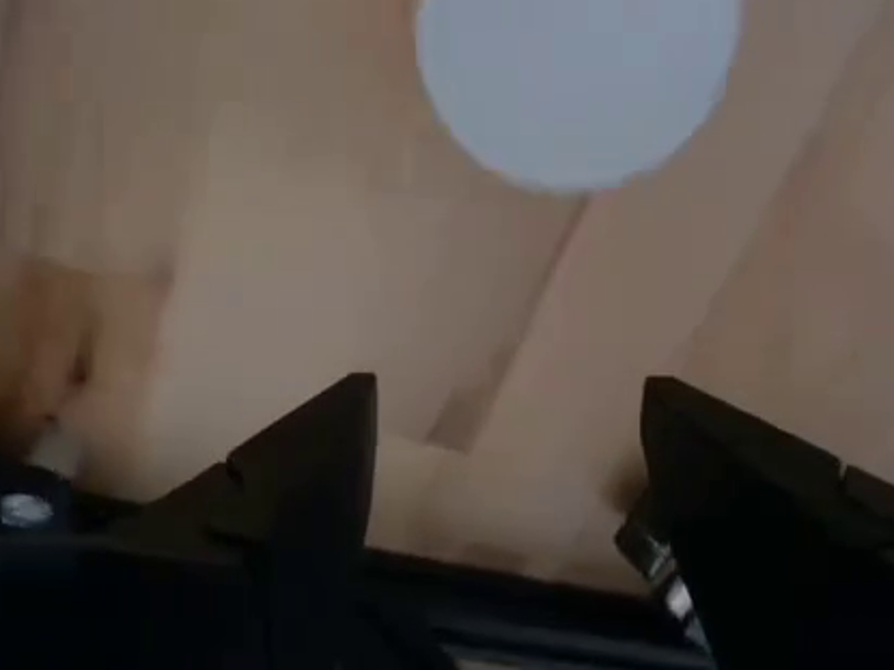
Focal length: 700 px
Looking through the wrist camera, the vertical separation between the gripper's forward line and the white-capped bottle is 5.6cm up.
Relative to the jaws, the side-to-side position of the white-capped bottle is 0.7cm to the right.
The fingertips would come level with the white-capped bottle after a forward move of 0.6cm.
